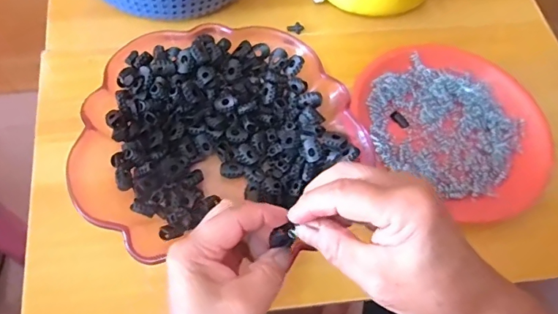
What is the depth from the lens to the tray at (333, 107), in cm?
41.7
